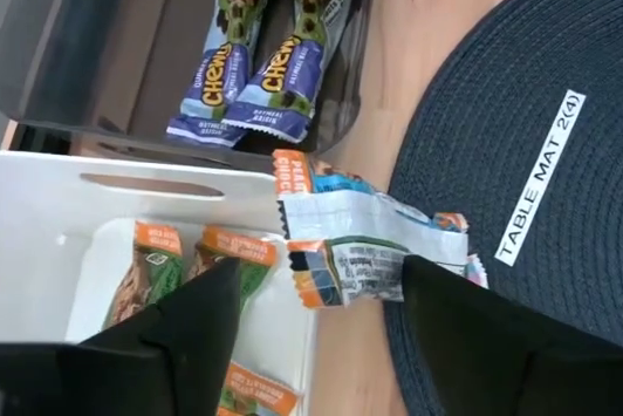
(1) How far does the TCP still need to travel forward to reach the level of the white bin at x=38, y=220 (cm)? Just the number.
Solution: 5
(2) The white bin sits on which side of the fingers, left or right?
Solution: left
